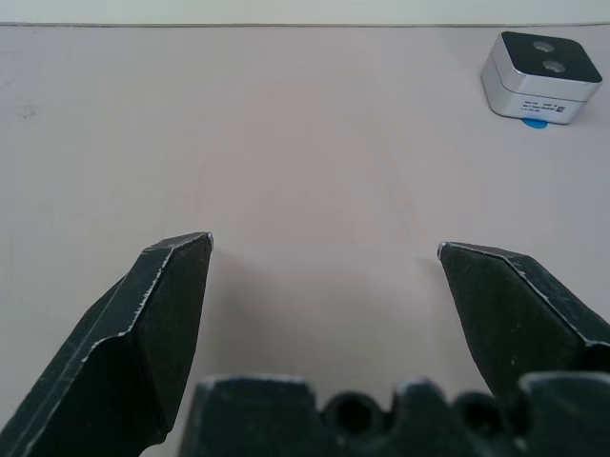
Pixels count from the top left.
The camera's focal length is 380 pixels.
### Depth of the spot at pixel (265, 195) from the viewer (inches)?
5in.

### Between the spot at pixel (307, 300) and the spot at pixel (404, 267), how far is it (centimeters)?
3cm.

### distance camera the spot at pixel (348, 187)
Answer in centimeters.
13cm.

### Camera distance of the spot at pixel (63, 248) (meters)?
0.11m.

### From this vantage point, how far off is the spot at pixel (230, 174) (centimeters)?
13cm.

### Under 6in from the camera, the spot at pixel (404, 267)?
Yes.

